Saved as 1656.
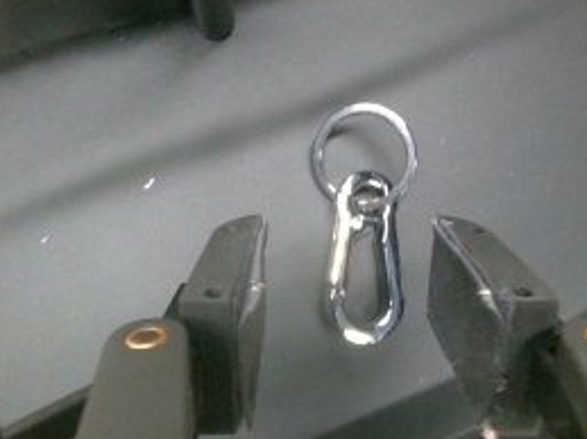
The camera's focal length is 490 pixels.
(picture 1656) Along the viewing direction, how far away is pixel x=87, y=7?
13.8 centimetres.
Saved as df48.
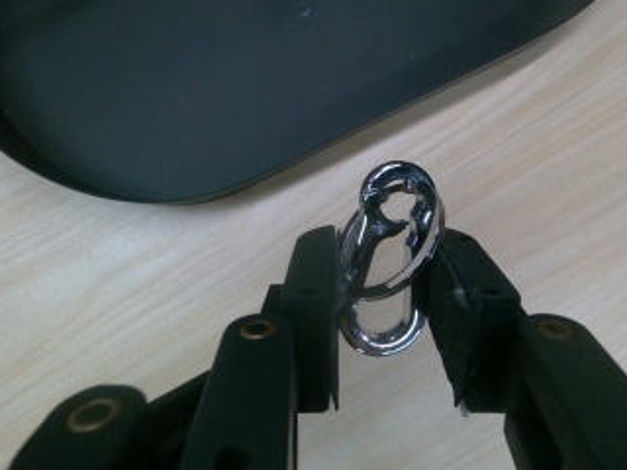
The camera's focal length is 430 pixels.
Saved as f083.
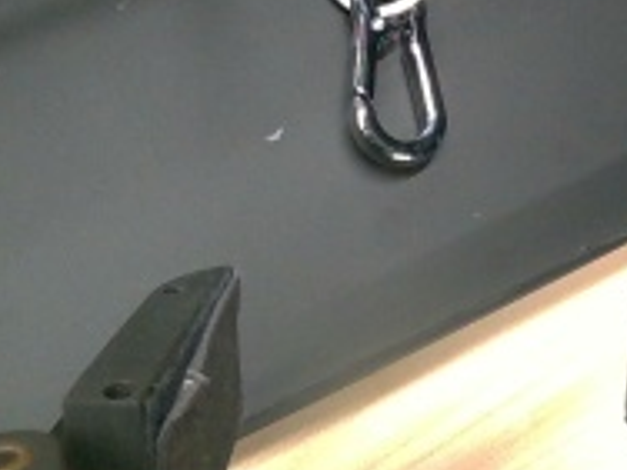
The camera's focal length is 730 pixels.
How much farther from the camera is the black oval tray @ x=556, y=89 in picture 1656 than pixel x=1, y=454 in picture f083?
8.9 centimetres.
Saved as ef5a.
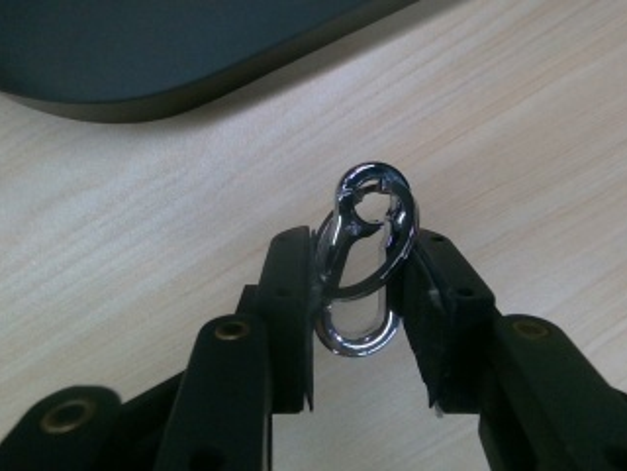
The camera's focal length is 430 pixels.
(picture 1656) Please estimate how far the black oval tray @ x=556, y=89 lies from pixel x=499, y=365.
11.8 centimetres.
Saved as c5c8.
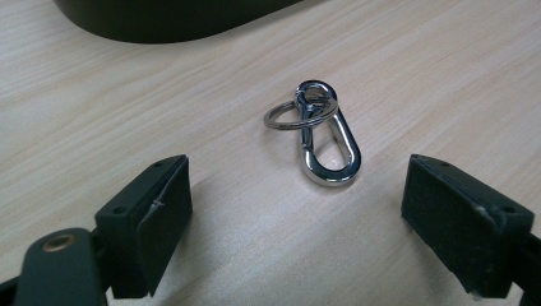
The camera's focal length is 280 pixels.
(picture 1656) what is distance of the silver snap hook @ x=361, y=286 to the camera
14.5 centimetres.
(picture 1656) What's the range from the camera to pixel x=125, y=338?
6.9 centimetres.
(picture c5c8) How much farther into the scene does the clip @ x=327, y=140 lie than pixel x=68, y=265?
6.7 centimetres.
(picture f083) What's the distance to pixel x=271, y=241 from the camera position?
16.8 centimetres.
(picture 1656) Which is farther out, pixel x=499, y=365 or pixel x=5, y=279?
Pixel x=5, y=279.
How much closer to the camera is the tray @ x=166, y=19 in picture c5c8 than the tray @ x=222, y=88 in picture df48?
5.5 centimetres.
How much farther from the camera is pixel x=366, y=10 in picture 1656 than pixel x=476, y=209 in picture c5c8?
9.3 centimetres.
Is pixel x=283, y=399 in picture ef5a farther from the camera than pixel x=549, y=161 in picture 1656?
No.
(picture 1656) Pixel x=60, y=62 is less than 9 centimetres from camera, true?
No.
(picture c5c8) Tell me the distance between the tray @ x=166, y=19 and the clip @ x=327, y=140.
9.7 centimetres.
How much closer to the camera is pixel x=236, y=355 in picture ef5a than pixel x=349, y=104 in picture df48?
12.7 centimetres.
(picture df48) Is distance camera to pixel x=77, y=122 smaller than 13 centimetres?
No.
